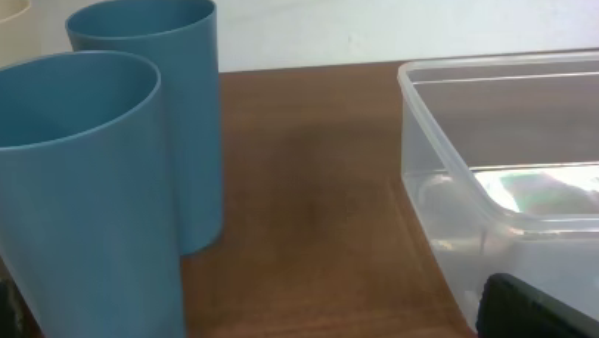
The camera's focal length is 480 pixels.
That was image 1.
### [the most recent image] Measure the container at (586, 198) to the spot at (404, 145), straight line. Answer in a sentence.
I get 145 millimeters.

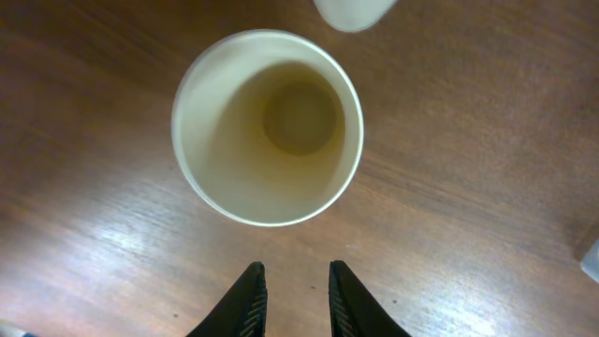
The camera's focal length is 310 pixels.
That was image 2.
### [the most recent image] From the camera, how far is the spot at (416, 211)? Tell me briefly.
About 312 millimeters.

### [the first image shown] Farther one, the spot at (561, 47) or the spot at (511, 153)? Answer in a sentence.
The spot at (561, 47) is deeper.

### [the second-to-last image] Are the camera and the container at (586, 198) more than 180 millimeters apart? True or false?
True.

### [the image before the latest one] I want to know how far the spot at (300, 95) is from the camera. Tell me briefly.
Close to 556 millimeters.

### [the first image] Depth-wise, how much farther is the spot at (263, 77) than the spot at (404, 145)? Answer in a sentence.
I'd say 207 millimeters.

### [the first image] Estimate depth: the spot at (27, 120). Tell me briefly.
233 millimeters.

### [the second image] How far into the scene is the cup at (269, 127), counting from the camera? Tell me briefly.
Estimated at 307 millimeters.

